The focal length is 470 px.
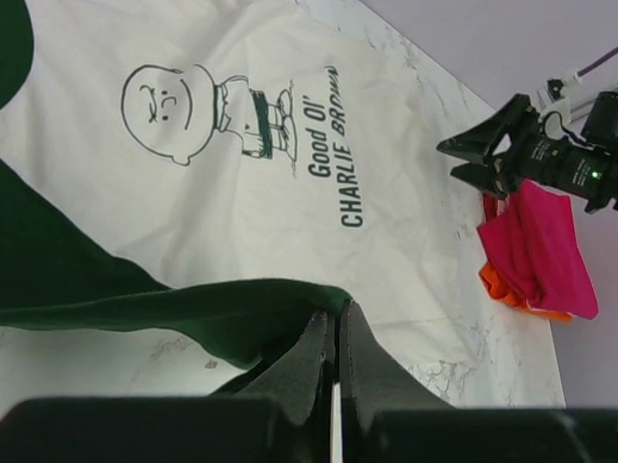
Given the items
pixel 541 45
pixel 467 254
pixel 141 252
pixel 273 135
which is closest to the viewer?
pixel 141 252

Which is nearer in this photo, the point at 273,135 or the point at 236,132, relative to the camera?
the point at 236,132

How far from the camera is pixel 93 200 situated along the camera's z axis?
359 millimetres

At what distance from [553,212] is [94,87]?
28.95 inches

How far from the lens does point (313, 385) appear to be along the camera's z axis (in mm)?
82

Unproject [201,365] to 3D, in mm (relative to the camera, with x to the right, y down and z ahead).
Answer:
(-85, 107, 373)

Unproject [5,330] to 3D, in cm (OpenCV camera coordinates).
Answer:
(-18.8, 6.2, 29.8)

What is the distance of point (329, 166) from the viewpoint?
545 millimetres

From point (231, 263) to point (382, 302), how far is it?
0.660 feet

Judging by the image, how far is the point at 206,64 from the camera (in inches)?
18.63

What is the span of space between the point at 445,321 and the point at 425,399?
569 millimetres

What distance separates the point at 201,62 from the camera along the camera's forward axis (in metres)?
0.471

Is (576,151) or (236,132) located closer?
(236,132)

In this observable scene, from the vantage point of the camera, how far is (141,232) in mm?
376

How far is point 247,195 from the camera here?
1.497 feet

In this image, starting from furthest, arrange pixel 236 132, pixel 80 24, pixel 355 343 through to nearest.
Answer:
1. pixel 236 132
2. pixel 80 24
3. pixel 355 343

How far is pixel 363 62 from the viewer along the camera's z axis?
0.671 m

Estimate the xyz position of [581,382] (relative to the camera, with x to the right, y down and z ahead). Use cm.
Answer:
(50.6, 28.0, 81.4)

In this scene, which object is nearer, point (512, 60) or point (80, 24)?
point (80, 24)

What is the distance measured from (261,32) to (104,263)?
331 mm

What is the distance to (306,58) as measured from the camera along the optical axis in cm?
58.2

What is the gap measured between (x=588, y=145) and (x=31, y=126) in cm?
56.4

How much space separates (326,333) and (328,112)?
494 millimetres
